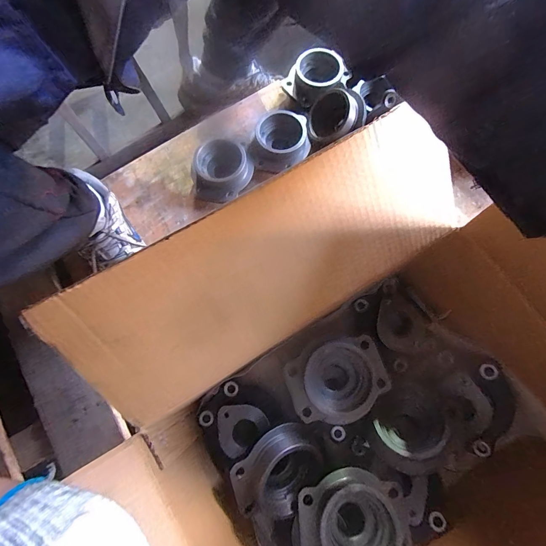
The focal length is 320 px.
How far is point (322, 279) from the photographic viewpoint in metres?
0.28

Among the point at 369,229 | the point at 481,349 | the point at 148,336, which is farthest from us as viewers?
the point at 481,349

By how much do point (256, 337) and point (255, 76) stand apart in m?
0.61

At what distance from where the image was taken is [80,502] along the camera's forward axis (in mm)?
171

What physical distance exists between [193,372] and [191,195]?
37.9 centimetres

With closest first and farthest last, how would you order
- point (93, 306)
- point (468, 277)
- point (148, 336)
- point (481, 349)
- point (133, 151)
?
1. point (93, 306)
2. point (148, 336)
3. point (468, 277)
4. point (481, 349)
5. point (133, 151)

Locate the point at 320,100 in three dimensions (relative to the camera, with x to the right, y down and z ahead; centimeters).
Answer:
(8.5, -30.8, 56.8)

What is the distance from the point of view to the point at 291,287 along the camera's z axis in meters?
0.27

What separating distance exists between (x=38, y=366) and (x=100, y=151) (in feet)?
1.50

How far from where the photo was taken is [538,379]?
34.5 centimetres

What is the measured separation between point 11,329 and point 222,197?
37.3cm

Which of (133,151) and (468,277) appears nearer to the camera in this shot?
(468,277)

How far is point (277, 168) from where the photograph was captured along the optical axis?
552 mm

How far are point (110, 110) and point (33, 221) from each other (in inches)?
24.91

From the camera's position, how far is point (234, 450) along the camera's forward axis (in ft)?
1.30

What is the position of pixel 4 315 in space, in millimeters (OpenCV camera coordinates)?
(-401, 63, 474)

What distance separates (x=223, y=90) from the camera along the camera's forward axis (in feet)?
2.08

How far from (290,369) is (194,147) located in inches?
17.12

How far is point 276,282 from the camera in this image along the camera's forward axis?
0.27 meters

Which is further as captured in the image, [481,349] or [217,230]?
[481,349]

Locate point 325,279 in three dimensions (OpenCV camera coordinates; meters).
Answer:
(0.047, 0.006, 0.282)

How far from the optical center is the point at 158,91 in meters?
0.67
